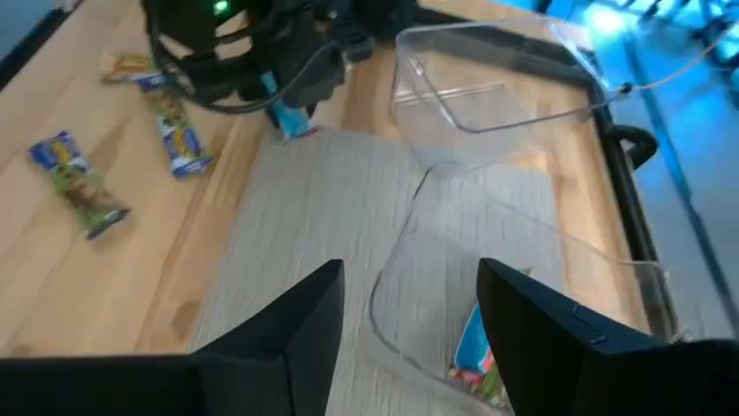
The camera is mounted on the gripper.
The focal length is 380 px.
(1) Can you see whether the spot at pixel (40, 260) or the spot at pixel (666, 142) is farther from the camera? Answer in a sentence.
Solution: Between the spot at pixel (40, 260) and the spot at pixel (666, 142), the more distant from the lens is the spot at pixel (666, 142).
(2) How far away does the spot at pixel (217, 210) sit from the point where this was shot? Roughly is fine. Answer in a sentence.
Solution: The estimated depth of the spot at pixel (217, 210) from the camera is 37 cm.
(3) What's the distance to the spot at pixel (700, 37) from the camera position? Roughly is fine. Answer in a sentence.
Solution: The scene depth at the spot at pixel (700, 37) is 276 cm.
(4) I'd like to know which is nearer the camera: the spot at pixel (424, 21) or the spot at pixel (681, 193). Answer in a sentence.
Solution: Between the spot at pixel (424, 21) and the spot at pixel (681, 193), the one that comes first in depth is the spot at pixel (424, 21).
